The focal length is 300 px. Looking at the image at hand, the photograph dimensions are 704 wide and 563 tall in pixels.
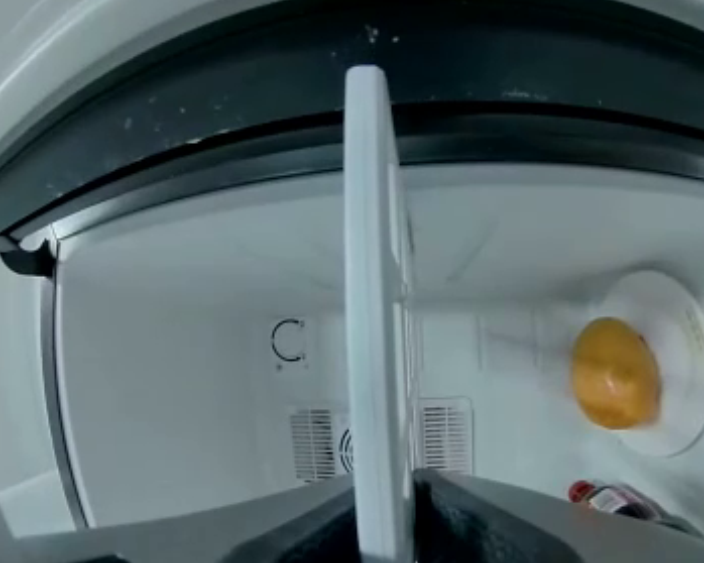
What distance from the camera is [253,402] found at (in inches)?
11.62

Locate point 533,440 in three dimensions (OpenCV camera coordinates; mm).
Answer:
(169, 150, 230)

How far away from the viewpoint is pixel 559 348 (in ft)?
0.760

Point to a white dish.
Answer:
[682, 335]

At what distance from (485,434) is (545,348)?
0.327ft

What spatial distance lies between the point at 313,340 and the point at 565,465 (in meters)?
0.281

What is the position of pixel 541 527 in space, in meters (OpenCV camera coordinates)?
(0.044, 0.060, 0.050)

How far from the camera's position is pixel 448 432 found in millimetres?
244

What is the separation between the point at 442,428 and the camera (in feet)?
0.806

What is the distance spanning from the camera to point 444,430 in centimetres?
24.5

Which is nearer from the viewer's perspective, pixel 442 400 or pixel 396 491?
pixel 396 491

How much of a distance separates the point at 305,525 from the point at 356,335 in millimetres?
51

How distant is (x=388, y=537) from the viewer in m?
0.059

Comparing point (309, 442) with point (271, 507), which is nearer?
point (271, 507)

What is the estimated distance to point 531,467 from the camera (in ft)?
0.741

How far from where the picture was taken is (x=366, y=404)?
0.217 feet

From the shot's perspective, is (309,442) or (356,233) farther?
(309,442)
